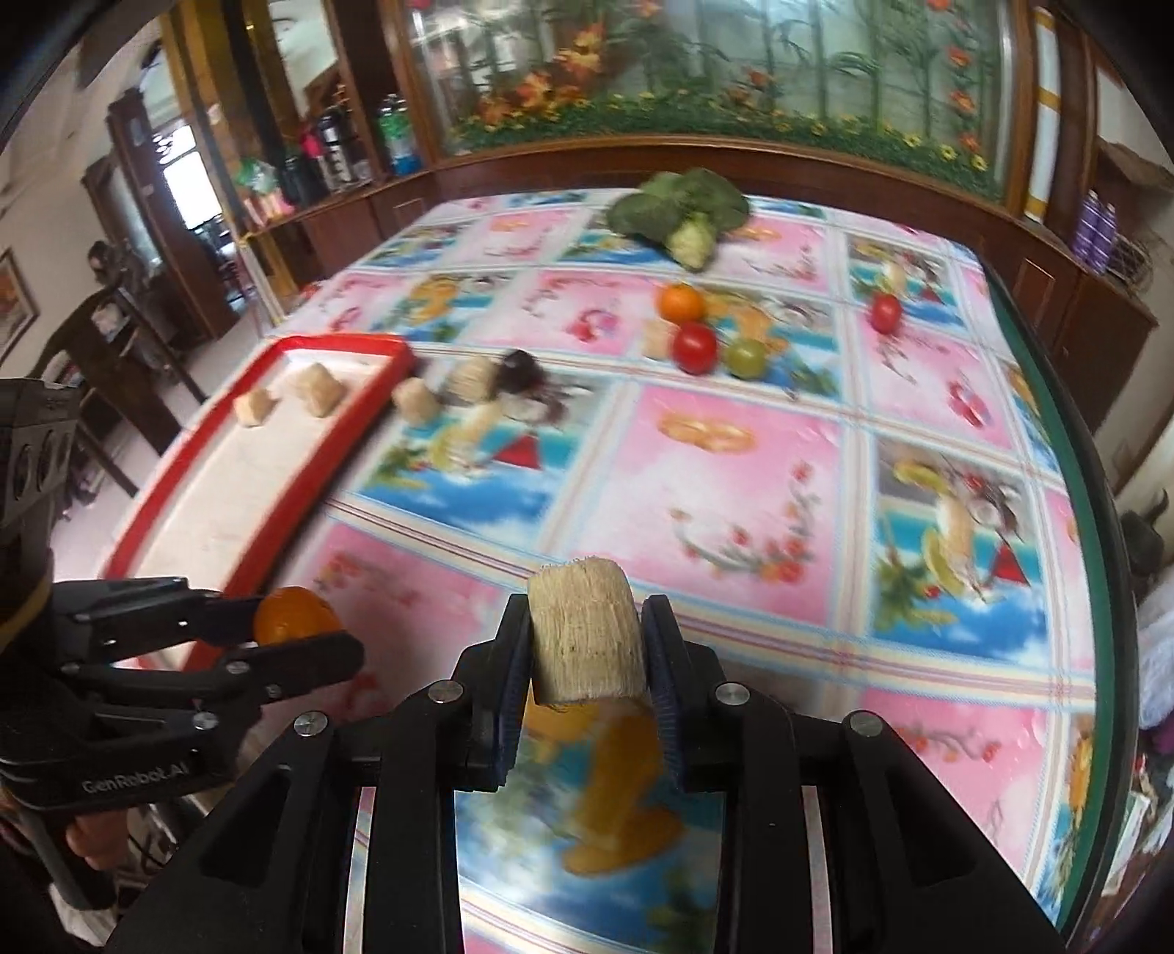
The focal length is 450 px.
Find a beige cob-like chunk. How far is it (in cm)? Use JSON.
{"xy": [582, 630], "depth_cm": 10.1}
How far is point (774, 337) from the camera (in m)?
0.284
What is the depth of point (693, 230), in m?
0.331
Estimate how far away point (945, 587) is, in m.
0.161
